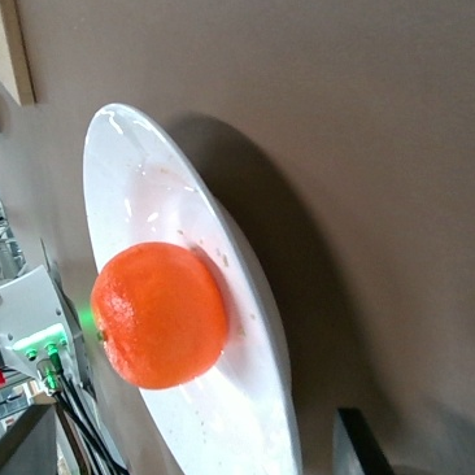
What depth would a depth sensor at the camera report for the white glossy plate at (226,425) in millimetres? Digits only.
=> 267
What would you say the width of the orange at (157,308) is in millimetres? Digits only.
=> 59
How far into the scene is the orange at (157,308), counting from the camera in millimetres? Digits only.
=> 217
